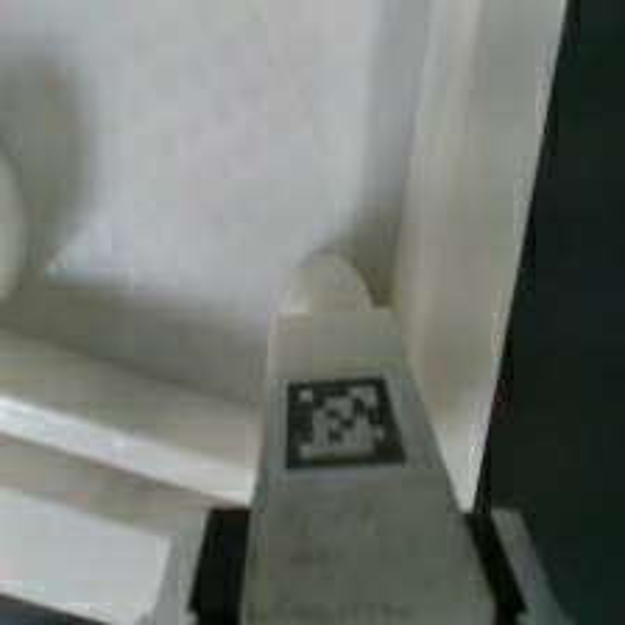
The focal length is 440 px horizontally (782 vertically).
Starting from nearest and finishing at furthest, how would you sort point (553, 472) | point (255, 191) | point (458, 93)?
point (458, 93), point (255, 191), point (553, 472)

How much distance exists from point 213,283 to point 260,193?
0.073 ft

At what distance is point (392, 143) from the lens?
13.5 centimetres

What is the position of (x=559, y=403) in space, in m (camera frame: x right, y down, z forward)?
(0.084, 0.019, 0.153)

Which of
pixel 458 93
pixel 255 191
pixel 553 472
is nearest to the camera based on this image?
pixel 458 93

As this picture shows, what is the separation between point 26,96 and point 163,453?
73mm

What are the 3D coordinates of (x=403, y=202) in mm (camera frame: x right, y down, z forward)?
(27, -18, 138)

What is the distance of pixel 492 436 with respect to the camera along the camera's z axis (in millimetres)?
155

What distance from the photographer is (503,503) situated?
0.16 meters

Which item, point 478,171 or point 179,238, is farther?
point 179,238

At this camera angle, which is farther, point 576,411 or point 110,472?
point 576,411

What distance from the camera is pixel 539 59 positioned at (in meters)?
0.11

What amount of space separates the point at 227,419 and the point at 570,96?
4.75 inches

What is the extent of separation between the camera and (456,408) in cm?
12.2

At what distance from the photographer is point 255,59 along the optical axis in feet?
0.43

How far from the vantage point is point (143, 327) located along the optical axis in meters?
0.14

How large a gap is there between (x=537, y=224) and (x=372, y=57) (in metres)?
0.06

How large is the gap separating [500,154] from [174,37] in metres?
0.09

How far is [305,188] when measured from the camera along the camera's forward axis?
13.7cm

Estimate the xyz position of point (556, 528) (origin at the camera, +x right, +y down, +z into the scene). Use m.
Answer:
(0.087, 0.045, 0.161)

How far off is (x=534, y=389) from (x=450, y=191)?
65 millimetres

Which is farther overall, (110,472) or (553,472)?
(553,472)

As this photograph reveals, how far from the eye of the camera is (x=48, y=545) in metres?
0.13
